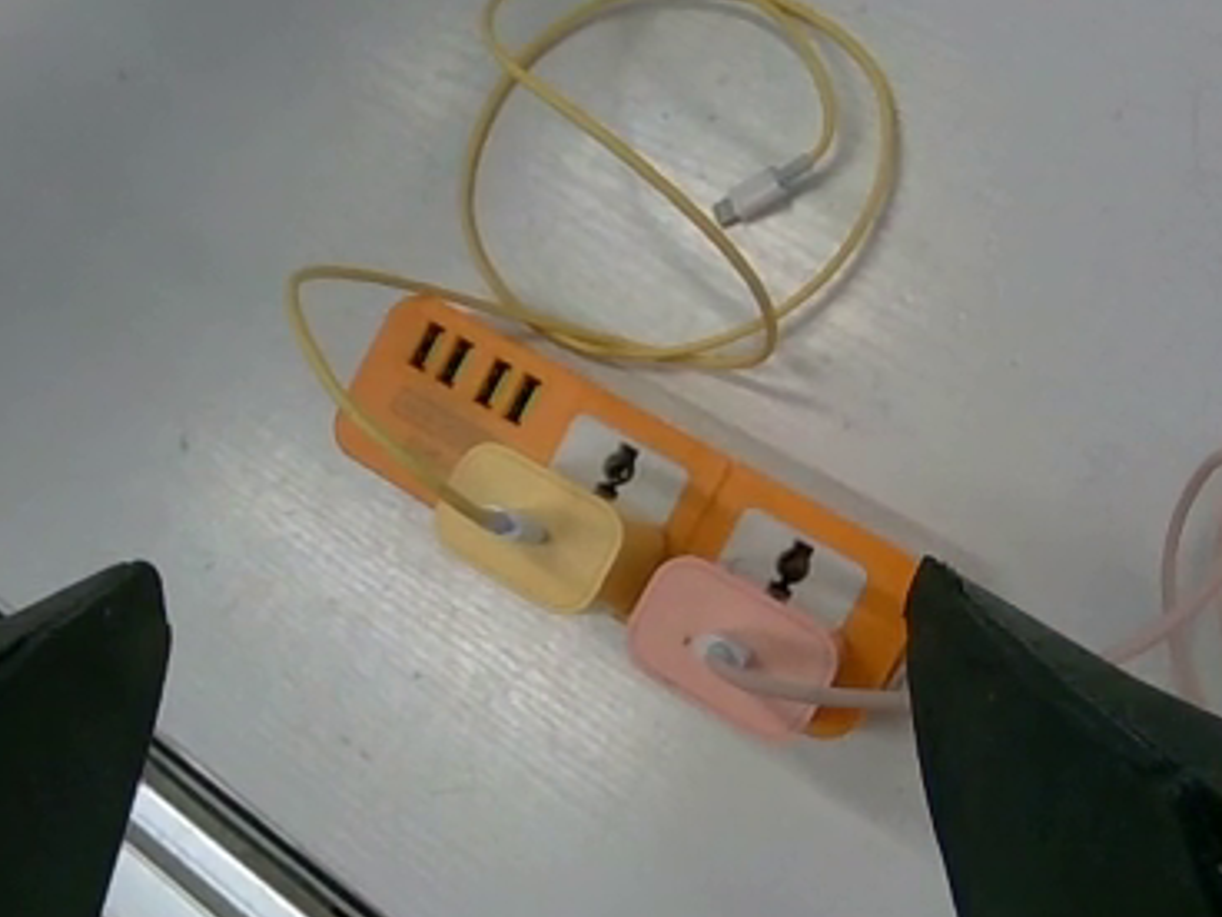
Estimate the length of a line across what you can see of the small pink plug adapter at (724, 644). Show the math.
True size ≈ 3.7 cm
Edge pixels: (639, 598), (797, 684)
Apparent size = √((797 - 639)² + (684 - 598)²) = 180 px
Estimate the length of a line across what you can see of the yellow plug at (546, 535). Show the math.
True size ≈ 2.6 cm
Edge pixels: (518, 589), (574, 484)
Apparent size = √((574 - 518)² + (589 - 484)²) = 119 px
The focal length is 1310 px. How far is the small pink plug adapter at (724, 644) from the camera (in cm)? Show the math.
Depth = focal length × true size / apparent size = 1310 × 3.7 / 180 = 26.9 cm
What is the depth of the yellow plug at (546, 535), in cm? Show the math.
Depth = focal length × true size / apparent size = 1310 × 2.6 / 119 = 28.6 cm
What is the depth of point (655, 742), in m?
0.349
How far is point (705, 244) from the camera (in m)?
0.361
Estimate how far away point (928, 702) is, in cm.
13.9
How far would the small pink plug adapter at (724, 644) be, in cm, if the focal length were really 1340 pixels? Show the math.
Depth = focal length × true size / apparent size = 1340 × 3.7 / 180 = 27.5 cm
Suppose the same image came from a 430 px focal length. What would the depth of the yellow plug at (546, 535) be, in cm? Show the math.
Depth = focal length × true size / apparent size = 430 × 2.6 / 119 = 9.4 cm
